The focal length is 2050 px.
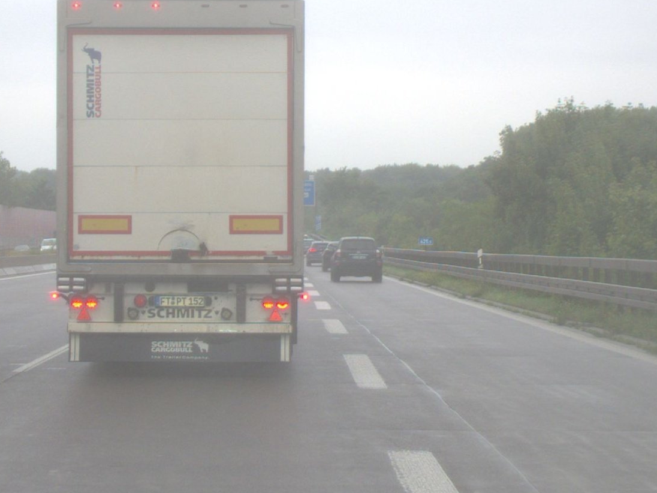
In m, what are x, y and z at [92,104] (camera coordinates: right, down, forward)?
(-2.36, -1.41, 20.45)

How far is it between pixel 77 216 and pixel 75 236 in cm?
20

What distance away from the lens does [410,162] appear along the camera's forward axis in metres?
20.5

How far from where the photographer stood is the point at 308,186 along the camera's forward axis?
2048 centimetres

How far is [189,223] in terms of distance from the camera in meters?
20.5

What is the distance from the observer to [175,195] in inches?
806

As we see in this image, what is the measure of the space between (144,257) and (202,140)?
1.30 metres

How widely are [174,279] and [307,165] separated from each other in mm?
1740

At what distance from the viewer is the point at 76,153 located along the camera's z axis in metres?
20.4

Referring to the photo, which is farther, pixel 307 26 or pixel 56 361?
pixel 56 361

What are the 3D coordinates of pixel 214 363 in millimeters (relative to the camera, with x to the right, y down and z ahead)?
(-1133, 1155, 20482)

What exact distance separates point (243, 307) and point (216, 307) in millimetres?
280

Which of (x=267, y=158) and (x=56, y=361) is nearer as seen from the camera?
(x=267, y=158)

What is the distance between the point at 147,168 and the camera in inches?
806

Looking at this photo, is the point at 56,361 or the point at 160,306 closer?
the point at 160,306

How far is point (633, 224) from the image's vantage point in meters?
59.8

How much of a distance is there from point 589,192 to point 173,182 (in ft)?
166

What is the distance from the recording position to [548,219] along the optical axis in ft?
263

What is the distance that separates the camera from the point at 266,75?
2048 centimetres

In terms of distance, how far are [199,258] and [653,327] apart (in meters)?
11.8

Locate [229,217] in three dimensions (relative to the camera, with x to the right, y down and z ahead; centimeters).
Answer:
(-99, -29, 2052)
